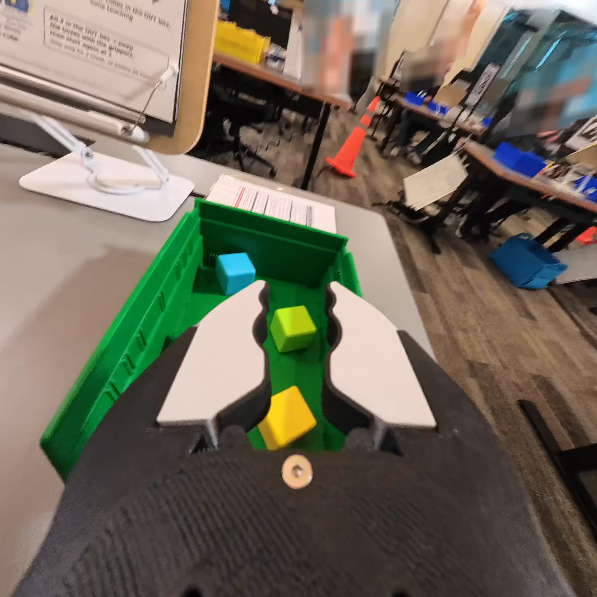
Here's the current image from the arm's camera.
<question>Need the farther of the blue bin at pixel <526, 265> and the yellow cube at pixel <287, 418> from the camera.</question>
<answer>the blue bin</answer>
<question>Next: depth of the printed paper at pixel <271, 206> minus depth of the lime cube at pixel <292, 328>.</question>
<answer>0.26 m</answer>
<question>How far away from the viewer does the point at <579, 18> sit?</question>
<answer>4.31 m</answer>
